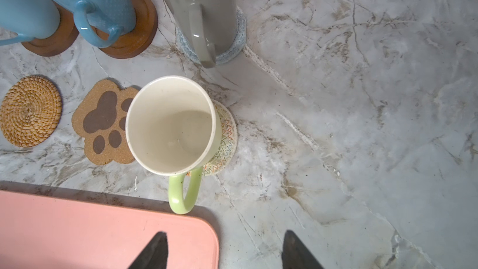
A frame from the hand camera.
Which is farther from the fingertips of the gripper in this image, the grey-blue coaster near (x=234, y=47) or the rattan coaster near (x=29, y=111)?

The rattan coaster.

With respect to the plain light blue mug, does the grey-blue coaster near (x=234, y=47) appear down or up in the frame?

Down.

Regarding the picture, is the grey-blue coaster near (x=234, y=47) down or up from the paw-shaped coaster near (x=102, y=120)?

Up.

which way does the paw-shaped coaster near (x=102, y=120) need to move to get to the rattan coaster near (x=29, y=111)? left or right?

Left.

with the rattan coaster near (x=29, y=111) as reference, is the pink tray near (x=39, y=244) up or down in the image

Down.

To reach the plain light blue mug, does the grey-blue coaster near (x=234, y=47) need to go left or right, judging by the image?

Left.

